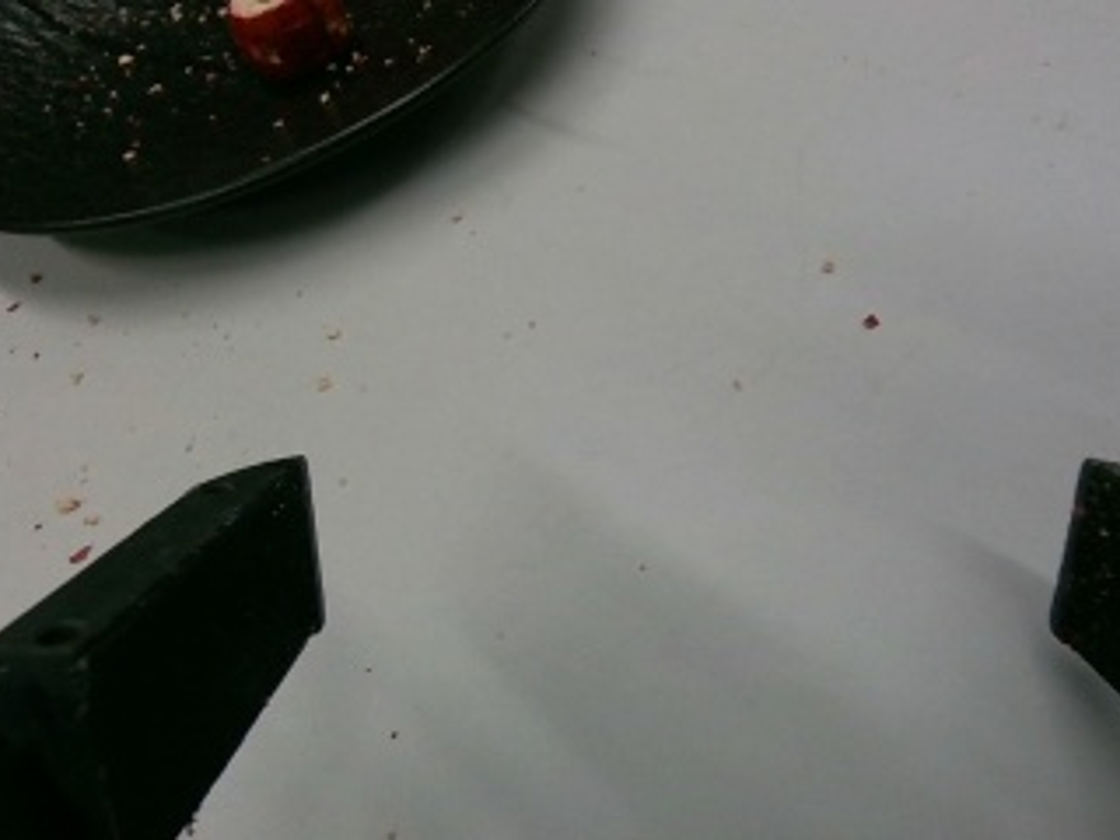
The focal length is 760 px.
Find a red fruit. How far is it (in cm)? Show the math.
Pixel: (288, 43)
Edge pixels: (232, 38), (348, 38)
Size in pixels = 348 - 232 = 116 px
True size ≈ 2.9 cm
Distance from the camera = focal length × true size / size in pixels = 760 × 2.9 / 116 = 19.0 cm
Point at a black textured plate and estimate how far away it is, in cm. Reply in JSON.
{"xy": [99, 120], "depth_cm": 21.6}
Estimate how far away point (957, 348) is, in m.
0.13
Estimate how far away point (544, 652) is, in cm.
11.4
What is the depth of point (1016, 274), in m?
0.13
